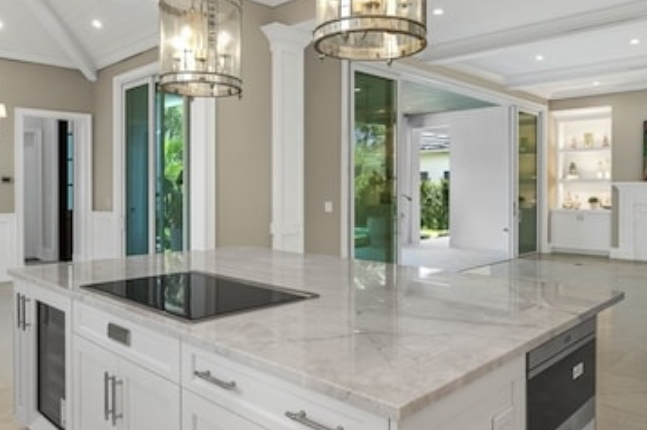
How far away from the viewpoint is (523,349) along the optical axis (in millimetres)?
1429

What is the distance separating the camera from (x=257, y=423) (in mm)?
1404

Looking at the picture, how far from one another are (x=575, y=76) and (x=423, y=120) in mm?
3655

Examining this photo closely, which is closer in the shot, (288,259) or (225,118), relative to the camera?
(288,259)

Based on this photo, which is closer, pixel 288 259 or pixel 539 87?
pixel 288 259

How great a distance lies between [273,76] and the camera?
4993 mm

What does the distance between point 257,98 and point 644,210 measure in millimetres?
7308

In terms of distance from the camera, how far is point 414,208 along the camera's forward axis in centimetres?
1228

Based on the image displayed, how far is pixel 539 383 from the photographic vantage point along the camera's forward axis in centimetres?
159

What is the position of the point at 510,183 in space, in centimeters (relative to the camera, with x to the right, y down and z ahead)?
(340, -59, 948)

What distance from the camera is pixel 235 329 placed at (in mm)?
1615

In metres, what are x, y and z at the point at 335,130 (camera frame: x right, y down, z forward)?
(0.14, -0.92, 5.66)

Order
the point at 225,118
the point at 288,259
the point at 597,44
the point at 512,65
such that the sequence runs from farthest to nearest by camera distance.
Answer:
1. the point at 512,65
2. the point at 597,44
3. the point at 225,118
4. the point at 288,259

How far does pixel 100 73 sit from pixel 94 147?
3.52 feet

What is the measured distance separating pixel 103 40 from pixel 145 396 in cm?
620

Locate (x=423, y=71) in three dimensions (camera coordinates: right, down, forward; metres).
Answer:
(1.37, -1.96, 7.04)

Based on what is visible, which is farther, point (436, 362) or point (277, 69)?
point (277, 69)

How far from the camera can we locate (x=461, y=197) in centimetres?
1053

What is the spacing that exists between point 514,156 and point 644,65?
254cm

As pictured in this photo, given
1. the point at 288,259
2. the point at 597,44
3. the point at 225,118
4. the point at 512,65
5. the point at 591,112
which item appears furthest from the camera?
the point at 591,112

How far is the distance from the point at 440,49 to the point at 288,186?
3060 millimetres

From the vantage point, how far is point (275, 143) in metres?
5.00

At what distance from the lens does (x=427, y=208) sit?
1379cm
